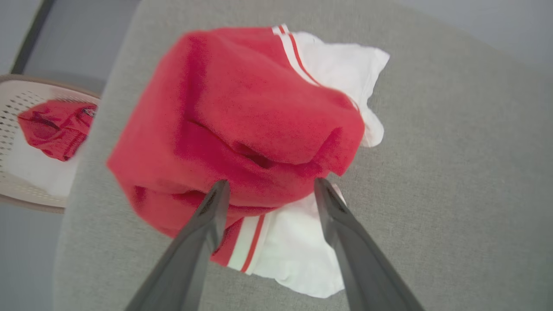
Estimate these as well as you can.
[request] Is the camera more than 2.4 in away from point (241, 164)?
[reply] Yes
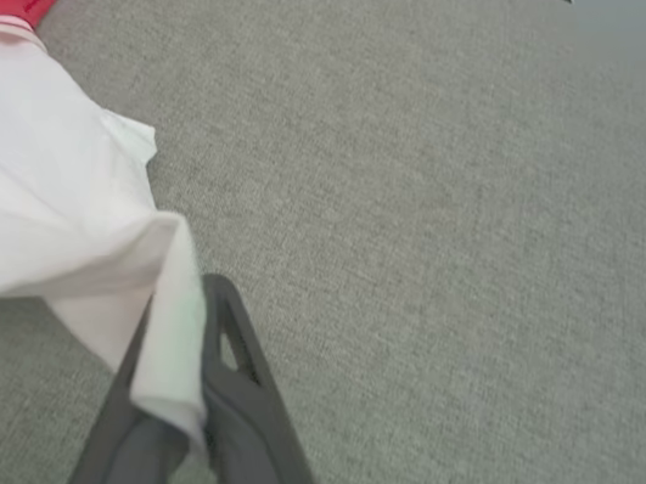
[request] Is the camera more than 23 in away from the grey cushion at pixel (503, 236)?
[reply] No
